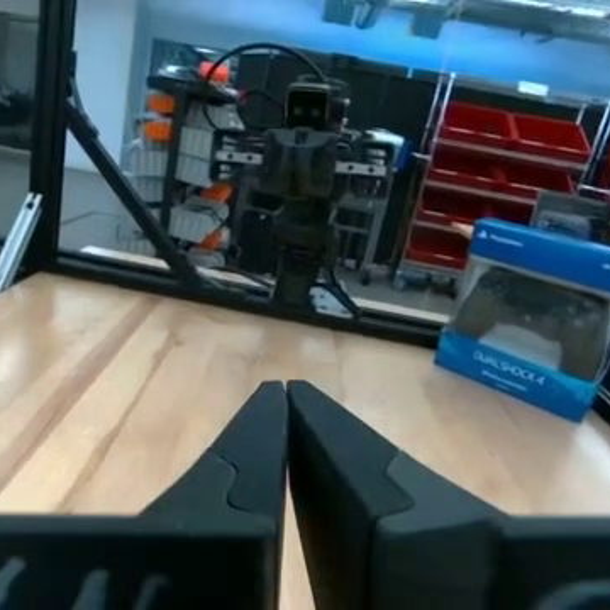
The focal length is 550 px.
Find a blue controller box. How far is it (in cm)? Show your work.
Location: (549, 288)
Edge pixels: (516, 396), (565, 235)
Size in the image = sqrt((565 - 516)^2 + (396 - 235)^2) = 168 px
True size ≈ 18.1 cm
Depth = focal length * true size / size in the image = 550 * 18.1 / 168 = 59.3 cm
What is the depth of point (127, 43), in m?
4.725
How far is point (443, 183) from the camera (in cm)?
381.9
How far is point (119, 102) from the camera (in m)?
4.840
